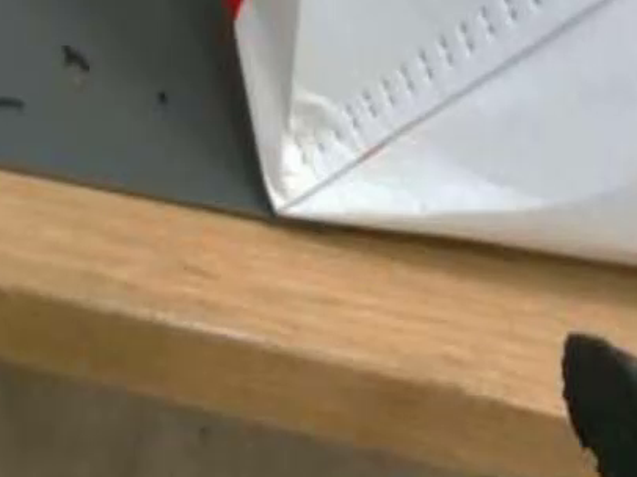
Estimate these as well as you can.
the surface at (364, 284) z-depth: 7.5 inches
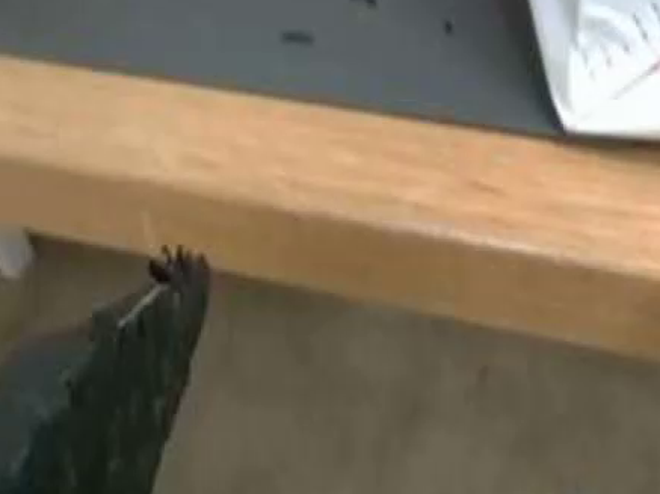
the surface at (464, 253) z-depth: 6.8 inches
